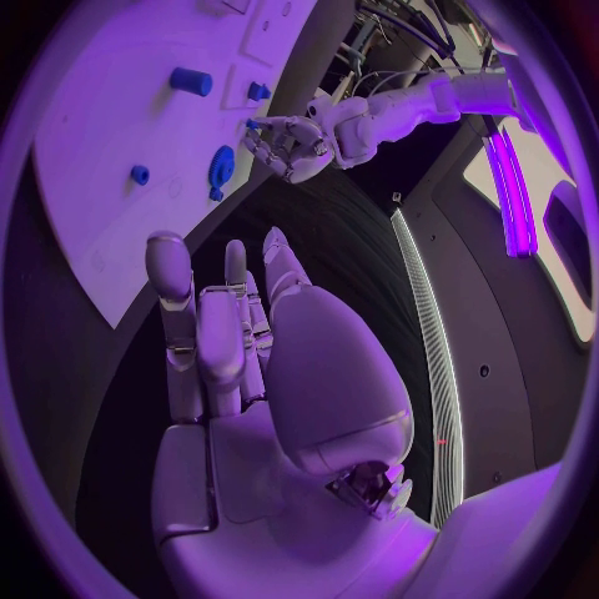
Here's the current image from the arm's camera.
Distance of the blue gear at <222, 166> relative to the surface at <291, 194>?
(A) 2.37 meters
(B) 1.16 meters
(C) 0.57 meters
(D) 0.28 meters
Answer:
B
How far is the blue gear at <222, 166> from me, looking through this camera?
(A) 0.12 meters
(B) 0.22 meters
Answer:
B
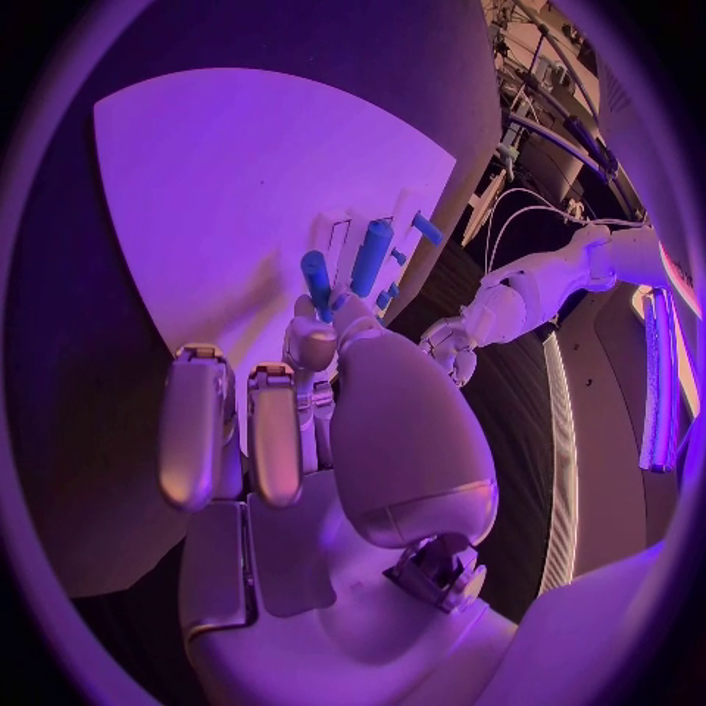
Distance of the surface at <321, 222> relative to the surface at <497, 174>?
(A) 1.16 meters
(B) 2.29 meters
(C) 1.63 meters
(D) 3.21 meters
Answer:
C
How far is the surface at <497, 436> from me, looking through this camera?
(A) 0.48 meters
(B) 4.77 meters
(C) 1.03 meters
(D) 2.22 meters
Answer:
C
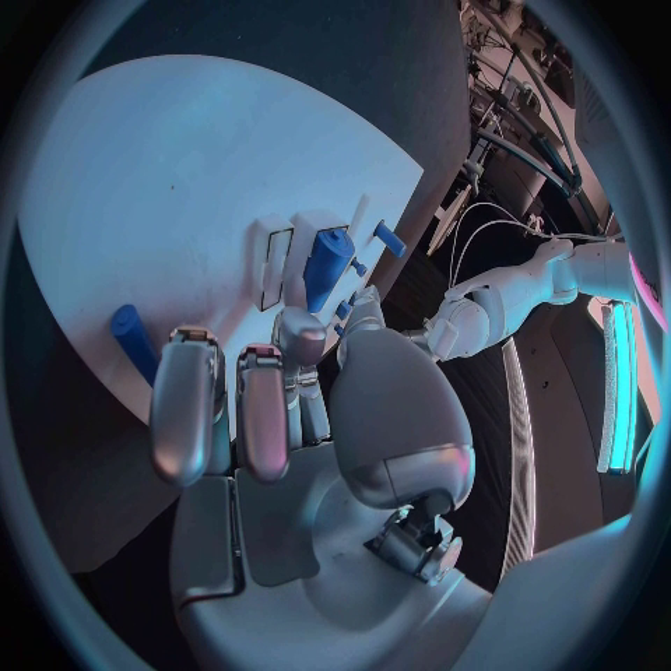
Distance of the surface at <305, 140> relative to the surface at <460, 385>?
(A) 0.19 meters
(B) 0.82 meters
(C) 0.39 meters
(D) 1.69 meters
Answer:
D
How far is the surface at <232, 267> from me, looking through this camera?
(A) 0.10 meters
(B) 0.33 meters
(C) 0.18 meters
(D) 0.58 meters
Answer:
A
